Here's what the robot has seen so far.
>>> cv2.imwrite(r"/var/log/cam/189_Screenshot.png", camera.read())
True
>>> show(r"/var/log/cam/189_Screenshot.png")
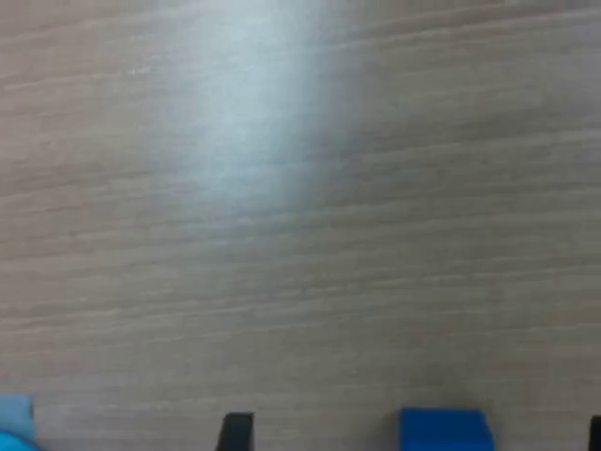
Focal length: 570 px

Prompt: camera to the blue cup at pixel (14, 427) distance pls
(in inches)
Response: roughly 8.3 in

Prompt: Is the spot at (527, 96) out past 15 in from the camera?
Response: no

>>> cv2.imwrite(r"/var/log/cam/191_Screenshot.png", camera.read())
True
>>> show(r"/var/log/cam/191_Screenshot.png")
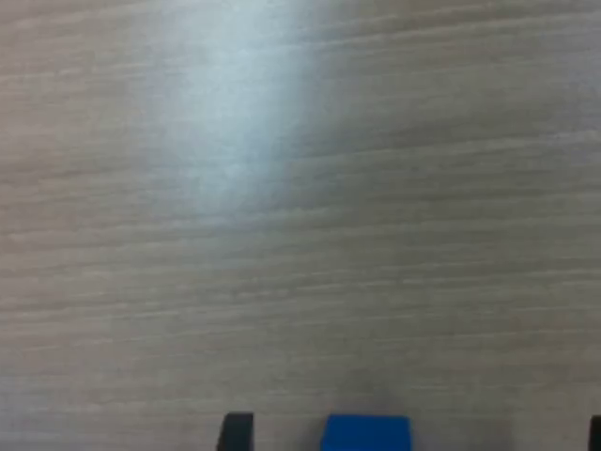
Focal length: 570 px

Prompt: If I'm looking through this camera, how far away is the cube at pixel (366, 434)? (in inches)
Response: roughly 6.6 in

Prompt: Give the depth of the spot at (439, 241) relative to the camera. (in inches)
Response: roughly 7.1 in

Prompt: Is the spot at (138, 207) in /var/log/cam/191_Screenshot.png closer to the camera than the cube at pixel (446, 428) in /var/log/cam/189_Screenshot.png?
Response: no

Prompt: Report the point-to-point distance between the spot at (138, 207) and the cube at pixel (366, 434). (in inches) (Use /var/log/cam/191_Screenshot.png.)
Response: roughly 4.1 in

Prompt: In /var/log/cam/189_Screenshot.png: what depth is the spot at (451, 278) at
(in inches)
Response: roughly 7.3 in

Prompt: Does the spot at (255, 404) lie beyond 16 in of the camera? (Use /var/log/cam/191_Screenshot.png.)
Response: no

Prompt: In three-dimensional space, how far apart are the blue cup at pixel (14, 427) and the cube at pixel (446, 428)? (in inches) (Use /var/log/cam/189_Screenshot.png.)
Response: roughly 6.0 in

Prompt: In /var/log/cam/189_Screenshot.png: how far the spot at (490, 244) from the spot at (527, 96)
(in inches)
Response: roughly 1.9 in

